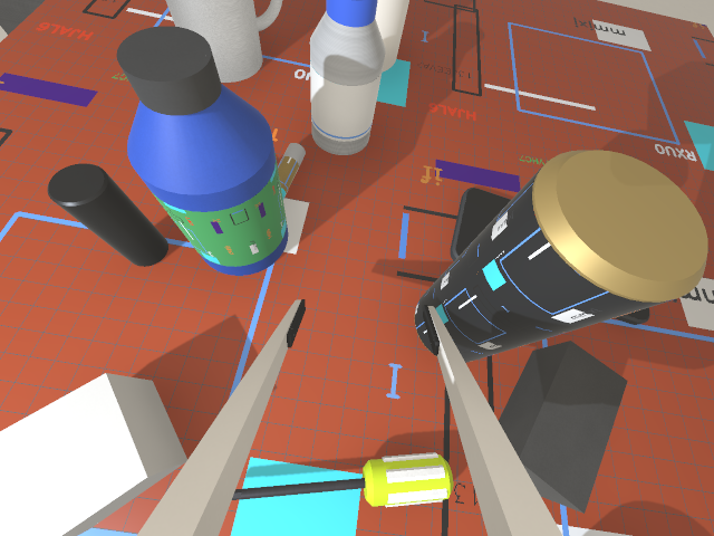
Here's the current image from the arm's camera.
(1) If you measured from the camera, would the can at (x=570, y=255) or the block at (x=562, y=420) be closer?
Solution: The can.
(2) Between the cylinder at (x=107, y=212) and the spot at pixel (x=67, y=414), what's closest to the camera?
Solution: The spot at pixel (x=67, y=414).
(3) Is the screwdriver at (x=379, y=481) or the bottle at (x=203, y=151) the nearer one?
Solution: The bottle.
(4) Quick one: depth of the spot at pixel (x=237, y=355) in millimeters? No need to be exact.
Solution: Approximately 187 mm.
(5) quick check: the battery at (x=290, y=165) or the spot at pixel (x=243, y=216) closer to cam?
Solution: The spot at pixel (x=243, y=216).
